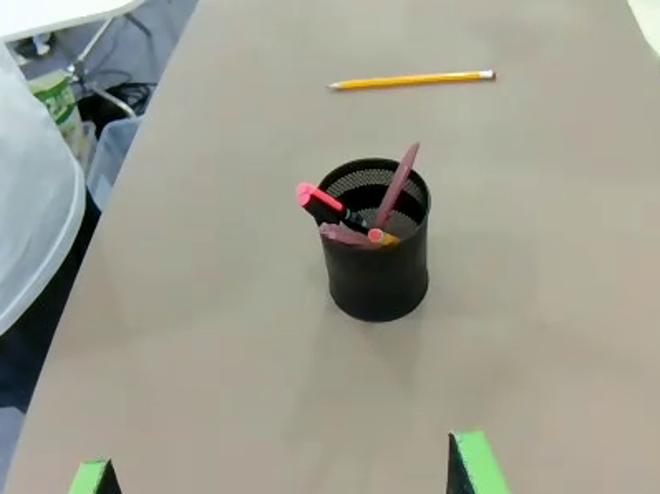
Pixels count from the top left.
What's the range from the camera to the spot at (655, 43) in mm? About 983 mm
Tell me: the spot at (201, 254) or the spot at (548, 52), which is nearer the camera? The spot at (201, 254)
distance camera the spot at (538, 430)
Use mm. About 406 mm
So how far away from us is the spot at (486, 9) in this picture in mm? About 717 mm
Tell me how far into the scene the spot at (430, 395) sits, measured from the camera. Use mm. About 433 mm
